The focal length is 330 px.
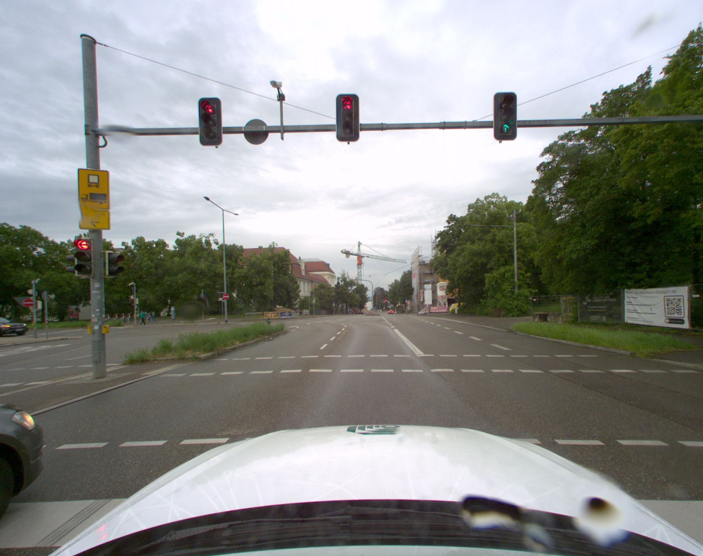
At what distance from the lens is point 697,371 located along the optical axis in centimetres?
665

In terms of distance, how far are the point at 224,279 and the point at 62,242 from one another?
22891mm

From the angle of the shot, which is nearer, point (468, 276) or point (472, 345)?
point (472, 345)

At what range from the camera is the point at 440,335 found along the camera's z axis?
50.2 ft

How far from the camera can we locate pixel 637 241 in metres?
15.0

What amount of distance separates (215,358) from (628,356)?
12695mm

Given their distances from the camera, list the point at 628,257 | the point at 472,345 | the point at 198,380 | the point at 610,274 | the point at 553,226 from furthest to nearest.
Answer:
the point at 553,226 > the point at 610,274 > the point at 628,257 > the point at 472,345 > the point at 198,380

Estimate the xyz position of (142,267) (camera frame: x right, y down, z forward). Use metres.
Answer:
(-32.45, -1.47, 52.91)

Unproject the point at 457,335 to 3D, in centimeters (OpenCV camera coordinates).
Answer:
(524, 281, 1558)

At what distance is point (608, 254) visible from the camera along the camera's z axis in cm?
1539

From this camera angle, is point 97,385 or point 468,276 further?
point 468,276

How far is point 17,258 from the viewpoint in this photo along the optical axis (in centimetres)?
4371

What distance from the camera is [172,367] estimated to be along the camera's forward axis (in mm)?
8642

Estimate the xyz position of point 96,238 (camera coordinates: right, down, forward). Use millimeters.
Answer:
(-46026, -6953, 62421)

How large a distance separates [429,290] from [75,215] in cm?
6753

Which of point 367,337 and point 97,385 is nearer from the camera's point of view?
point 97,385

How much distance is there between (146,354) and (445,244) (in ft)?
132

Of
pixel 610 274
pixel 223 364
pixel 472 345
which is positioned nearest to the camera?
pixel 223 364

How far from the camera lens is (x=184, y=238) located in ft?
201

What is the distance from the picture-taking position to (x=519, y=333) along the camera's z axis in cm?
1625

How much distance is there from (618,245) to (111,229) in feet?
65.4

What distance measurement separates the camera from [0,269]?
46.3 metres

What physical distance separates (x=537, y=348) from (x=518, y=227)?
101 ft
